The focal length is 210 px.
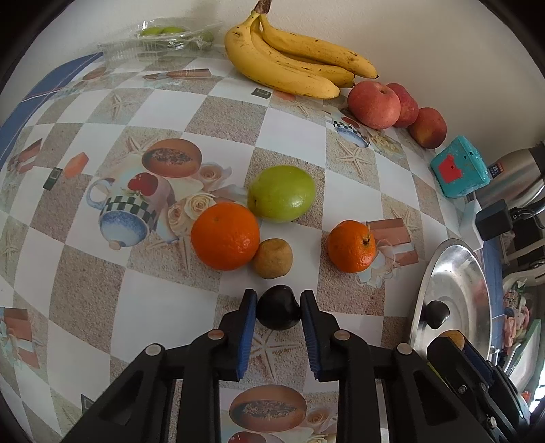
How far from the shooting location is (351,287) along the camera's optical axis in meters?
0.15

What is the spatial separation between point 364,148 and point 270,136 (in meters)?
0.12

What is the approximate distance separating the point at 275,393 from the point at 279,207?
0.12m

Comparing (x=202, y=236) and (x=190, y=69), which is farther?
(x=190, y=69)

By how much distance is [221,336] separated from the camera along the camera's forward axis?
78 mm

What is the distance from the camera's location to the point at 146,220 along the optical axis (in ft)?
0.41

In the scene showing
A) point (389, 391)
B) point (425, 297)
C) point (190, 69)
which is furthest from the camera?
point (190, 69)

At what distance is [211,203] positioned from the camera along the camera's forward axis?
0.467ft

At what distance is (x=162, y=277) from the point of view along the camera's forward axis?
118mm

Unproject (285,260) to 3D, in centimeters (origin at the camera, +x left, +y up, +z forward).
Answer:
(-0.6, -1.2, 12.3)

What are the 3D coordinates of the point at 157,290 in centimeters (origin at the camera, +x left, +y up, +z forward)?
(7.5, -3.2, 11.4)

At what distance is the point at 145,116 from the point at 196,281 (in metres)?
0.17

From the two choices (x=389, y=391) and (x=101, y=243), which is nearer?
(x=389, y=391)

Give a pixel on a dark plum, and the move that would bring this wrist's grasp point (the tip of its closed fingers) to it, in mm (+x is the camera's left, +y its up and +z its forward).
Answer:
[279,312], offset (-2, -6, -17)

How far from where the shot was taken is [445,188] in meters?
0.25

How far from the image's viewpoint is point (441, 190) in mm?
254

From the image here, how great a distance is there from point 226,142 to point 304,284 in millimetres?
131

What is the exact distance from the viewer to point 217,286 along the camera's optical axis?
0.13 metres
